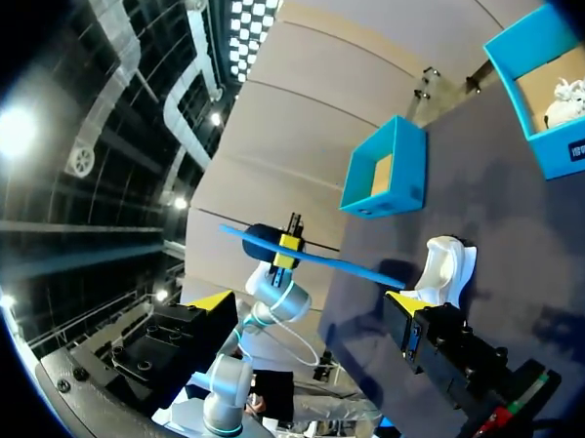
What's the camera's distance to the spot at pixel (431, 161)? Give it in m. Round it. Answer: About 0.5 m.
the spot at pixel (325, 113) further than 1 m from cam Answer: Yes.
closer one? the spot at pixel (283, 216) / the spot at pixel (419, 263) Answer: The spot at pixel (419, 263).
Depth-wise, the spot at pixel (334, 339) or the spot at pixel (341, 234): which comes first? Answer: The spot at pixel (334, 339).
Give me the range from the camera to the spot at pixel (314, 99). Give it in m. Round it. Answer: About 1.9 m.
